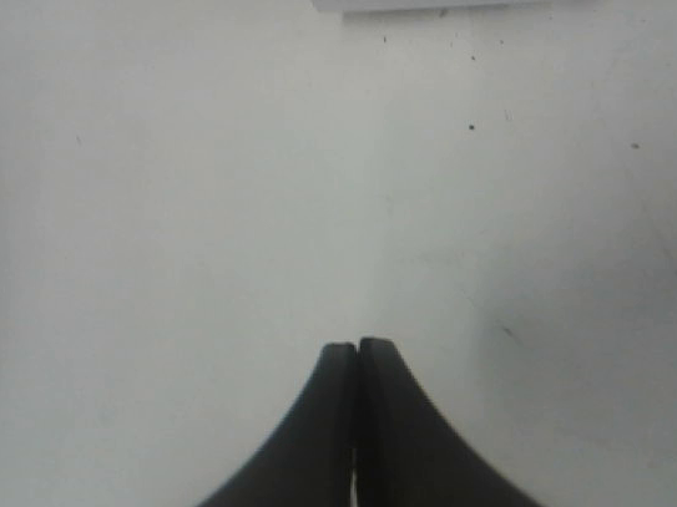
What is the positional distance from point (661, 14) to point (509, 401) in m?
0.145

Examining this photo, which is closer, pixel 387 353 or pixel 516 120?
pixel 387 353

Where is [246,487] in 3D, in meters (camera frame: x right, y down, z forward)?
(-0.010, 0.026, 0.072)

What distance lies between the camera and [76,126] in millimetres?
269

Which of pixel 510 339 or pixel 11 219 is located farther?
pixel 11 219

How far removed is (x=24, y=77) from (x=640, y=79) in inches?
9.97

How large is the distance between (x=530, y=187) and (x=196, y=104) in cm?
13.8

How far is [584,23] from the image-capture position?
0.220 metres

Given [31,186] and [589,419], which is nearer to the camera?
[589,419]

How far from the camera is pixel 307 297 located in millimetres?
235

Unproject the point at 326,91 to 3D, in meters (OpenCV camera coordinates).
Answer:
(-0.005, -0.064, 0.243)

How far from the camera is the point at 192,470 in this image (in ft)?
0.781

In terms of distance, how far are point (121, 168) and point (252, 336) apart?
9.1cm

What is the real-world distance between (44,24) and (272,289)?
16.3 centimetres

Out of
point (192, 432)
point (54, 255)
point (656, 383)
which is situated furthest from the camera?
point (54, 255)

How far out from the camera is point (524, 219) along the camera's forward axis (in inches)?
8.62

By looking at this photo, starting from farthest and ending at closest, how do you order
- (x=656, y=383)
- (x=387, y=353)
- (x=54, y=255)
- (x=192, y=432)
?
(x=54, y=255)
(x=192, y=432)
(x=656, y=383)
(x=387, y=353)

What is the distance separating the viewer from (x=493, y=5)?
23.0cm

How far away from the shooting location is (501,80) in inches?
8.90

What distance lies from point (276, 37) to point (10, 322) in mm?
161

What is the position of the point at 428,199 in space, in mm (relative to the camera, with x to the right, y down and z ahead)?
(33, -20, 228)

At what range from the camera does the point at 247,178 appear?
0.811ft

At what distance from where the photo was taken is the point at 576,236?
21.4cm
